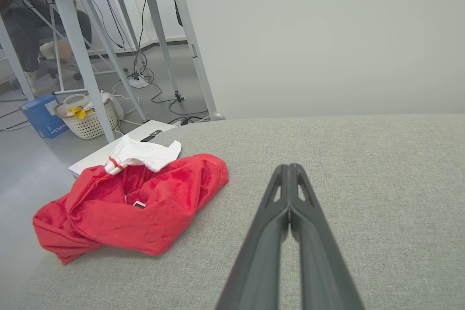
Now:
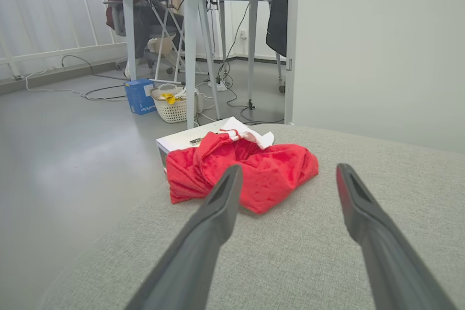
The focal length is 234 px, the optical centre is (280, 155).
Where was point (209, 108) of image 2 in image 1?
[132, 111]
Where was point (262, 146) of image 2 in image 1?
[155, 169]
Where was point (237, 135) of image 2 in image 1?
[117, 167]
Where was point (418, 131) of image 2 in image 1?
[339, 95]
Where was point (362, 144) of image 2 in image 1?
[277, 131]
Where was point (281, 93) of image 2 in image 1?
hidden
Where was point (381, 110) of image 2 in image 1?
[300, 82]
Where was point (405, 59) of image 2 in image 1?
[309, 24]
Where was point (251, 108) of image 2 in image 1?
[179, 100]
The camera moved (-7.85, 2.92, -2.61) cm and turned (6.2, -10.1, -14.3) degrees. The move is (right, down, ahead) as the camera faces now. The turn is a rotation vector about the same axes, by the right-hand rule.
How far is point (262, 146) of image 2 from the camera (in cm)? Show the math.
In image 1: (155, 169)
Lens distortion: small
With the camera's turn undone = (155, 169) rotated by (-6.2, 10.1, 14.3) degrees = (200, 168)
Disparity in x = 200 - 262 = -62 px
Pixels from centre = 200 - 280 = -80 px
Depth = (focal length * move right - pixels from centre * move ahead) / disparity = (234 * (-7.85) - (-80) * (-2.61)) / (-62) = (-1836.9 - 208.8) / (-62) = -2045.7 / (-62) = 33.0 cm
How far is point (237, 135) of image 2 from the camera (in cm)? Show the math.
In image 1: (117, 167)
Lens distortion: small
With the camera's turn undone = (117, 167) rotated by (-6.2, 10.1, 14.3) degrees = (170, 158)
Disparity in x = 170 - 237 = -67 px
Pixels from centre = 170 - 280 = -110 px
Depth = (focal length * move right - pixels from centre * move ahead) / disparity = (234 * (-7.85) - (-110) * (-2.61)) / (-67) = (-1836.9 - 287.1) / (-67) = -2124 / (-67) = 31.7 cm
